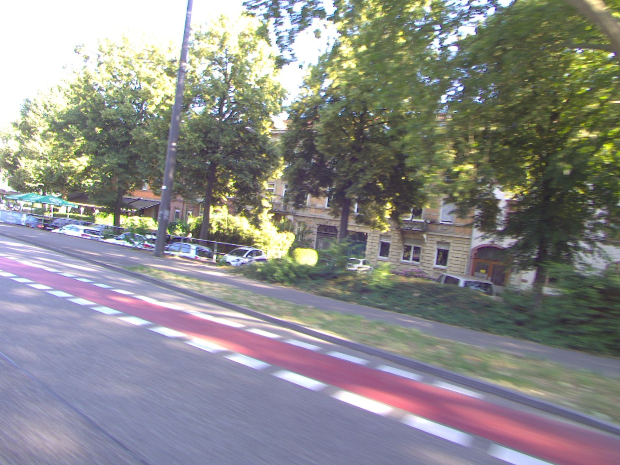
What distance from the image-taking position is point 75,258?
13.1 m

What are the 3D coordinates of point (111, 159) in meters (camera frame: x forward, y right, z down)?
(28.43, -14.64, -5.12)

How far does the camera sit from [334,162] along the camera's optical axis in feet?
67.3

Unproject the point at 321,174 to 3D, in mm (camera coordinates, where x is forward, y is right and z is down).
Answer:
(21551, 661, -3093)

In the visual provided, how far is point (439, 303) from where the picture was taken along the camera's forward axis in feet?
30.0

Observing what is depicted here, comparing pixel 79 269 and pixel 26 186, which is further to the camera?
pixel 26 186

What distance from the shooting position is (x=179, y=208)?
48.0 m

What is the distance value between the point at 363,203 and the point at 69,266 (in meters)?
17.9

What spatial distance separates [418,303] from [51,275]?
29.0 feet

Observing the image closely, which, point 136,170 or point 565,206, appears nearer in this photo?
point 565,206

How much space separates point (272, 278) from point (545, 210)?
1243 cm

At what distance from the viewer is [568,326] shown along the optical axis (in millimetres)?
7440

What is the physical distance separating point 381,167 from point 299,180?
17.0 feet

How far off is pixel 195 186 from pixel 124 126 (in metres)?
9.56

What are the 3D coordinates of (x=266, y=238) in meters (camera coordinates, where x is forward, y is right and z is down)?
(32.97, -3.74, 0.48)

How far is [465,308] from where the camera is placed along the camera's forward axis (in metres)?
8.71

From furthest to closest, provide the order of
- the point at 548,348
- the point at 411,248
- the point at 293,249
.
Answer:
the point at 293,249 > the point at 411,248 > the point at 548,348

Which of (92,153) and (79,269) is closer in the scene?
(79,269)

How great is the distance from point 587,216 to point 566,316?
10417 mm

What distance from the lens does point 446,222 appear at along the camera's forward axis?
32.3 m

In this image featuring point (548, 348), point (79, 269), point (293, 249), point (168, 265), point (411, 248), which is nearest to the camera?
point (548, 348)

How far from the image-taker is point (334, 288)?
10909 millimetres

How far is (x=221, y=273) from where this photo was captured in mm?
13002
